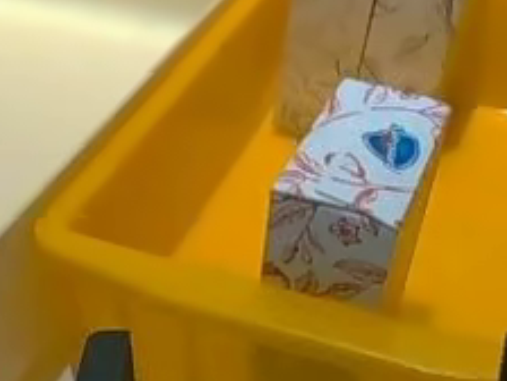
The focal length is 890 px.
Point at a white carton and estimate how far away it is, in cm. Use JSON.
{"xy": [347, 198], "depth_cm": 23.0}
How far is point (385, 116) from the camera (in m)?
0.259
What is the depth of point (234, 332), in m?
0.250
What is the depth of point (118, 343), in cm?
16.1
